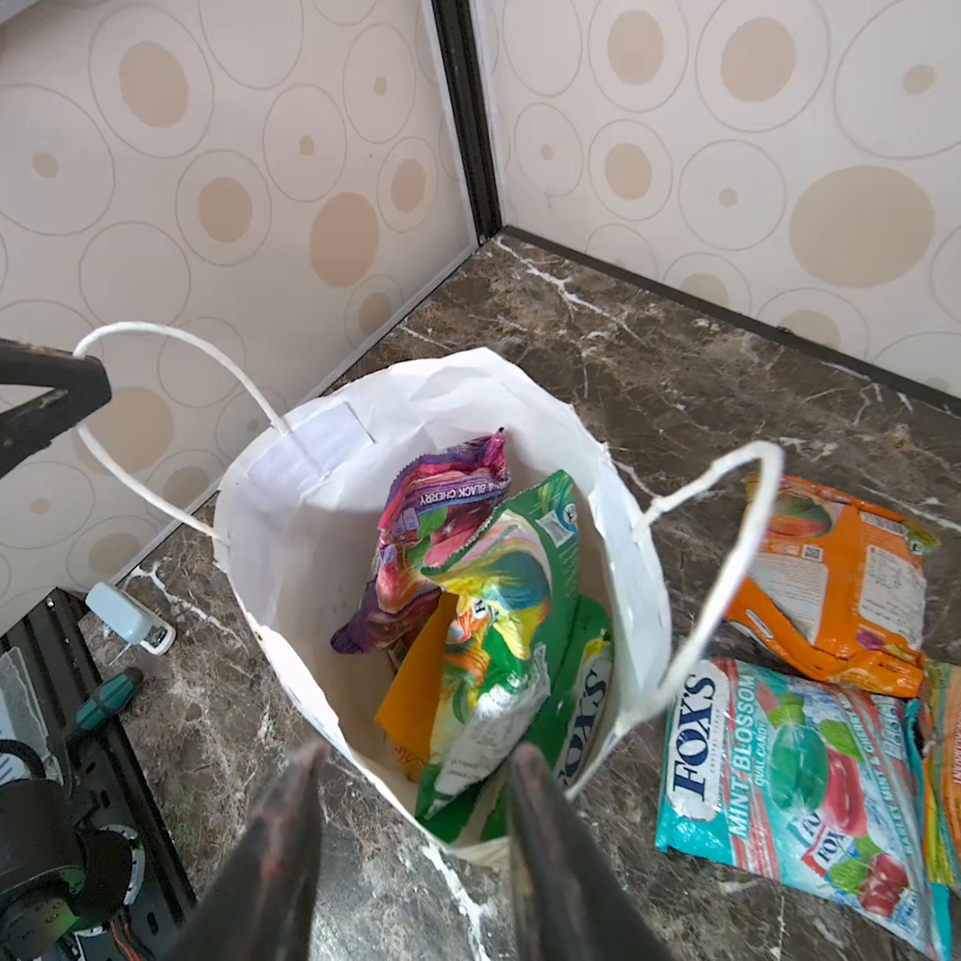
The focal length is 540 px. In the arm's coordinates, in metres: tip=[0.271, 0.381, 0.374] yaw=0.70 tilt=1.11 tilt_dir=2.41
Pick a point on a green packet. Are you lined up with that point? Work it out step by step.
Green packet: at (520, 575)
Where the gripper would land, going straight down: (552, 859)
Error right in the image ≈ 0.017 m, ignoring height (the point only appears left of the landing spot because of the viewpoint)
Error up in the image ≈ 0.090 m
Image right, in the arm's axes = (cos(yaw), sin(yaw)) = (cos(0.70), sin(0.70)) = (0.765, 0.644)
Image up, in the arm's axes = (-sin(yaw), cos(yaw)) = (-0.644, 0.765)
Move = error right × image right + error up × image up = 0.017 × (0.765, 0.644) + 0.090 × (-0.644, 0.765) = (-0.045, 0.080) m
Target = tip + move = (0.271, 0.381) + (-0.045, 0.080) = (0.226, 0.461) m
Length of the move = √((-0.045)² + 0.080²) = 0.092 m
Lined up (within 0.02 m)? 0.092 ≥ 0.02, so no
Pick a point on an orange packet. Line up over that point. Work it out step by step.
Orange packet: at (845, 584)
Where the gripper would land, going straight down: (552, 859)
Error right in the image ≈ 0.229 m
Error up in the image ≈ 0.145 m
Image right, in the arm's axes = (cos(yaw), sin(yaw)) = (cos(0.70), sin(0.70)) = (0.765, 0.644)
Image up, in the arm's axes = (-sin(yaw), cos(yaw)) = (-0.644, 0.765)
Move = error right × image right + error up × image up = 0.229 × (0.765, 0.644) + 0.145 × (-0.644, 0.765) = (0.082, 0.258) m
Target = tip + move = (0.271, 0.381) + (0.082, 0.258) = (0.353, 0.639) m
Length of the move = √(0.082² + 0.258²) = 0.271 m
Lined up before moving (within 0.02 m)? 0.271 ≥ 0.02, so no
